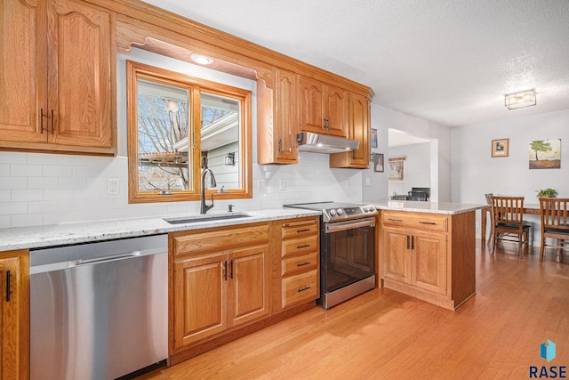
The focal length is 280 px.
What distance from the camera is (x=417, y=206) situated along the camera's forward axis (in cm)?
292

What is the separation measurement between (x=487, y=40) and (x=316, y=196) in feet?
7.10

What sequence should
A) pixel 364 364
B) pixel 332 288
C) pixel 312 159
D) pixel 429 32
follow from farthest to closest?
pixel 312 159 → pixel 332 288 → pixel 429 32 → pixel 364 364

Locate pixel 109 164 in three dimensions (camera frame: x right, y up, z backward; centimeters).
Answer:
(-130, 19, -204)

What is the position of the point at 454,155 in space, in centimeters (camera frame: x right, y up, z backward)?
(356, 73, -576)

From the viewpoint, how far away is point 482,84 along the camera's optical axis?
11.0 feet

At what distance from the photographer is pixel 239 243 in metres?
2.05

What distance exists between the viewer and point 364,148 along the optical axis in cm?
344

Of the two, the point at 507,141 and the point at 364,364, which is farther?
the point at 507,141

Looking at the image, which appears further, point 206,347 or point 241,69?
point 241,69

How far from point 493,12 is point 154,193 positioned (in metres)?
2.88

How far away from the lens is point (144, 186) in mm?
2271

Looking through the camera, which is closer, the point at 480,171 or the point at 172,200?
the point at 172,200

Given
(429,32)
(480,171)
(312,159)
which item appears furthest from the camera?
(480,171)

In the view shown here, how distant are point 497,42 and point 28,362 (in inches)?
151

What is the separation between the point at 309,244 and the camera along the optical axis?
2488mm

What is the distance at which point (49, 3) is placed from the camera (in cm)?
160

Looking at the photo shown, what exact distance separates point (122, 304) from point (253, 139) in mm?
1821

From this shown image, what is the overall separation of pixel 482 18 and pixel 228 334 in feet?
9.79

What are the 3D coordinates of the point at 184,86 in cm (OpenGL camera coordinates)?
(-89, 92, -245)

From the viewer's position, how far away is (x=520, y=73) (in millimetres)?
3002

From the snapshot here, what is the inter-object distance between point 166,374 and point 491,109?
214 inches

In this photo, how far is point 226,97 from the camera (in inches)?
107
